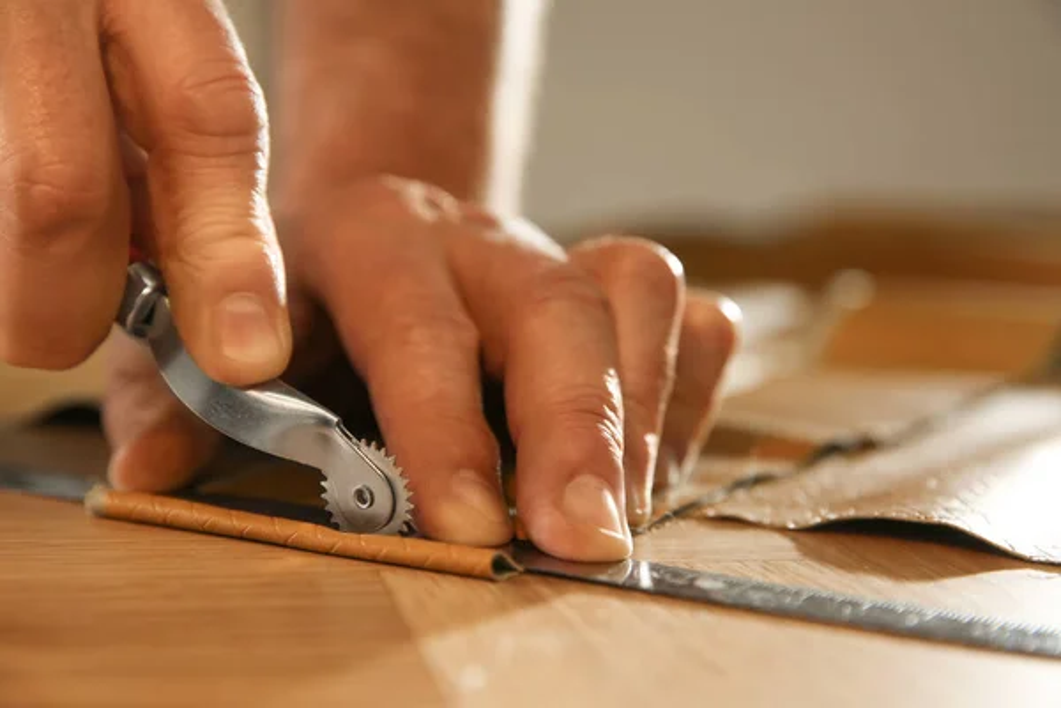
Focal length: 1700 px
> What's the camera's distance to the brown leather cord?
38.9 centimeters.
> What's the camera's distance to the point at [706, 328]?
48.0 centimeters.
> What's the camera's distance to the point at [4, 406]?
57.5 centimeters.
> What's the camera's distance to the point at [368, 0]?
55.5 centimeters.
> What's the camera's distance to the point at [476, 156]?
56.6 centimeters.
